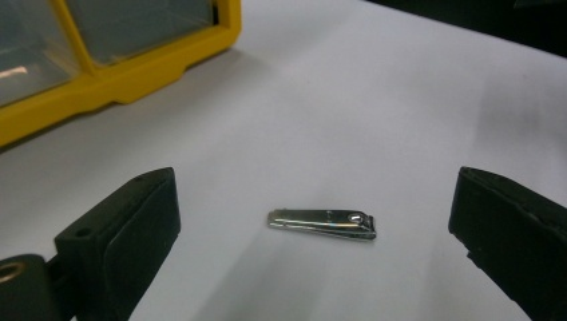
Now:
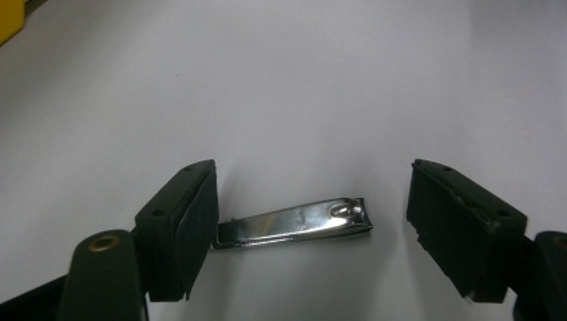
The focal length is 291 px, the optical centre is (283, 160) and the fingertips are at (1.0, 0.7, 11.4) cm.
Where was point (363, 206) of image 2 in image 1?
[371, 221]
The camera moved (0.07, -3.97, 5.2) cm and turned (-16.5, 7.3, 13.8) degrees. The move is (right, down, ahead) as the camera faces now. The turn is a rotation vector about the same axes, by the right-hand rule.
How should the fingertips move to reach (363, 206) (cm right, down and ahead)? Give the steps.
Same point in image 1: (371, 221)
Lens distortion: small
Corrected for the turn = (371, 221) rotated by (16.5, -7.3, -13.8) degrees = (333, 119)
Shift in y = 119 - 206 = -87 px
Pixels from centre = 119 - 160 = -41 px
Depth = (focal length * move down - pixels from centre * move ahead) / shift = (291 * (-3.97) - (-41) * 5.2) / (-87) = (-1155.27 - (-213.2)) / (-87) = -942.07 / (-87) = 10.8 cm
Right of the camera = (x - centre x) * depth / focal length = (363 - 283) * 10.8 / 291 = 3.0 cm
Down from the camera = (y - centre y) * depth / focal length = (206 - 160) * 10.8 / 291 = 1.7 cm
Offset = (right, down, depth) - fingertips = (3.0, 1.7, 10.8) - (1.0, 0.7, 11.4) = (2.0, 1.0, -0.6) cm
If I closed now, would that point be between the fingertips? maybe
